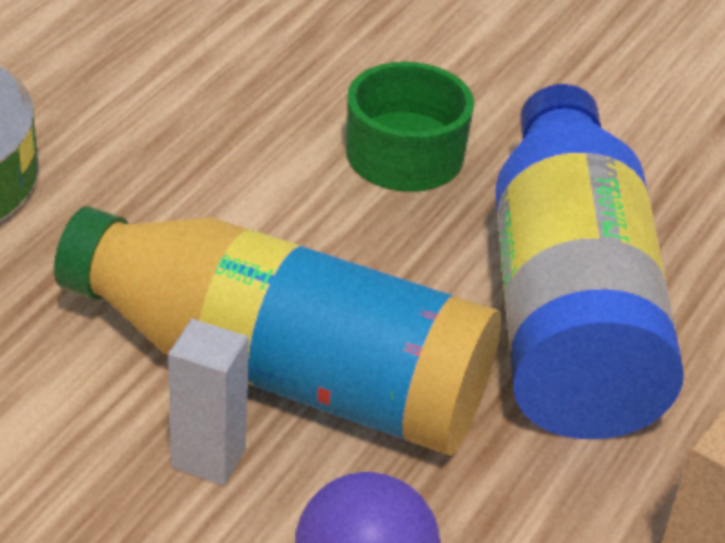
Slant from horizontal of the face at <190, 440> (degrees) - 90°
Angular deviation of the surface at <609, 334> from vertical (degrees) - 0°
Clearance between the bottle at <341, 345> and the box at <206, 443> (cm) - 1.4 cm
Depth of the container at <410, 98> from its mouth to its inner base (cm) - 2.2 cm
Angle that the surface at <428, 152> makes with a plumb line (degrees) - 2°
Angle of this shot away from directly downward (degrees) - 48°
